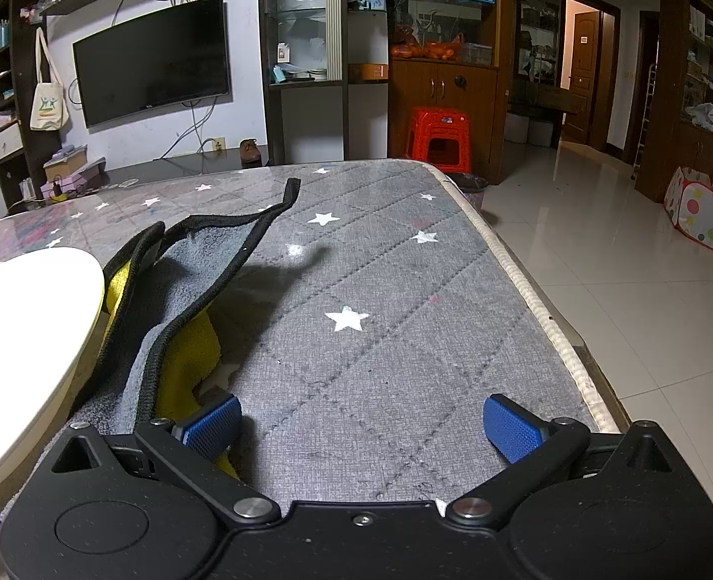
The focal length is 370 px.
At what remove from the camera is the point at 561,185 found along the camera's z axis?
231.3 centimetres

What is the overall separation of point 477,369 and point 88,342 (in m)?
0.186

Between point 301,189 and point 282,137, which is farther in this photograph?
point 282,137

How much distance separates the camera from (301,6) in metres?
1.395

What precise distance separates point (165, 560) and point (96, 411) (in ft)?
0.371

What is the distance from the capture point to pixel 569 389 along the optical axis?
144 millimetres

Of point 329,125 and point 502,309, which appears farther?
point 329,125

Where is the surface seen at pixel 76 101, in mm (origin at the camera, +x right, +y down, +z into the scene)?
(-1736, -1194, 1607)

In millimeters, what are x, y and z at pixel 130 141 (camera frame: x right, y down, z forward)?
(-1386, -927, 1863)

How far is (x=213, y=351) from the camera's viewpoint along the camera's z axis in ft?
0.506

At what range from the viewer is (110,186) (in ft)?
5.481

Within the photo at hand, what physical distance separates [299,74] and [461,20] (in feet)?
3.753

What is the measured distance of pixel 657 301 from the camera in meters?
1.238

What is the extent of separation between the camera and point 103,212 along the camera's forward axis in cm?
36.5

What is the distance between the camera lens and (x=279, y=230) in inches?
11.22

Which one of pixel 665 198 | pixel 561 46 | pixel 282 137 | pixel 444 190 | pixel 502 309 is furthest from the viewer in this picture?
pixel 561 46

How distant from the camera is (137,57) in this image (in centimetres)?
153.5

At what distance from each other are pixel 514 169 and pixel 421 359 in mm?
2803

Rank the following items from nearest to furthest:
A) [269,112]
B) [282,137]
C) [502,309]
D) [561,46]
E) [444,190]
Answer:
[502,309]
[444,190]
[269,112]
[282,137]
[561,46]

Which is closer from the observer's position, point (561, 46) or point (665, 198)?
point (665, 198)

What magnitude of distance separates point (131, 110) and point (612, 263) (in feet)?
8.931

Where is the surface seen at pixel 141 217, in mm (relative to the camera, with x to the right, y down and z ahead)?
(-221, -76, 335)

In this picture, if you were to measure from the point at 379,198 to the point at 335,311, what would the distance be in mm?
166
